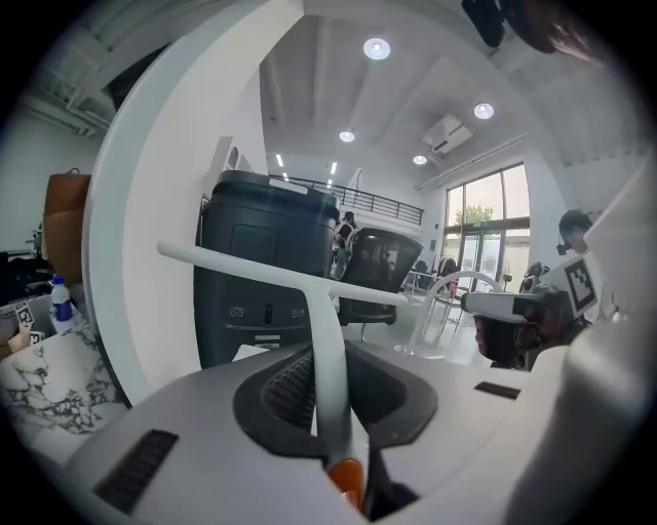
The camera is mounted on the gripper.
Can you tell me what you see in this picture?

A wide, fisheye view of a bright indoor space shows a pale T-shaped bar up close, a big dark case, a black chair, people in the background and tall windows.

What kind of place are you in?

A bright, high-ceilinged indoor workspace

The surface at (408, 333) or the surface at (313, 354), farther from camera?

the surface at (408, 333)

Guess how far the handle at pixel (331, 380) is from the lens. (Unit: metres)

0.08 metres

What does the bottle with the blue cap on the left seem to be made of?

It seems to be made of plastic.

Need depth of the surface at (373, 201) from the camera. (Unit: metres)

5.77 metres

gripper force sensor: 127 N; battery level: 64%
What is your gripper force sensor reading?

127 N

